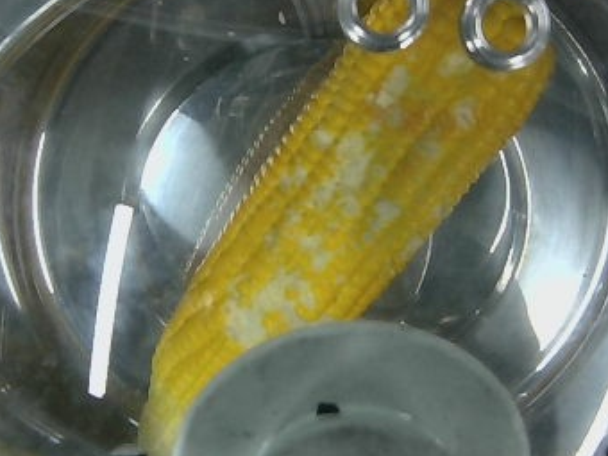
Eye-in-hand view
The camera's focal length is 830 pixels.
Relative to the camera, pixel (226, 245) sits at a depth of 24.3 cm.
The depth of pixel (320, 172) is 22.0 cm.
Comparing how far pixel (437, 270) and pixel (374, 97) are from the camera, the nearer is pixel (374, 97).
